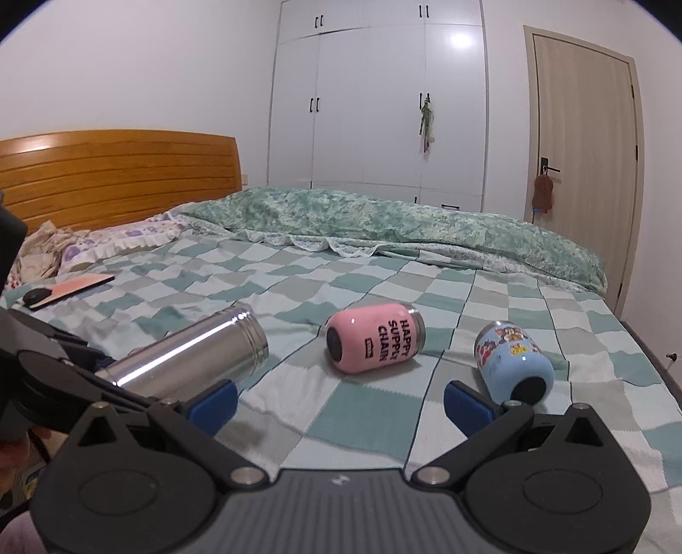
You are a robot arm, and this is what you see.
Where in the image do you see a pink cup, and how far from the camera (in centimetres)? Format: JSON
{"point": [375, 338], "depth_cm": 37}
How much distance lies between the point at column 595, row 221 and the point at column 367, row 377, point to point? Report lengths in centimetres. Round it. Format: JSON
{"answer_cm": 211}
Check whether the camera can see a wooden headboard. Format: JSON
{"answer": true}
i need the depth for the point at column 216, row 339
Report lengths in centimetres. Round it. Format: JSON
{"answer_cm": 22}
Can you see a rolled green duvet? Format: JSON
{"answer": true}
At which pixel can you see the blue cartoon cup, and how far away, in centimetres? Format: JSON
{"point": [514, 362], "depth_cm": 30}
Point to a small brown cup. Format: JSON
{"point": null}
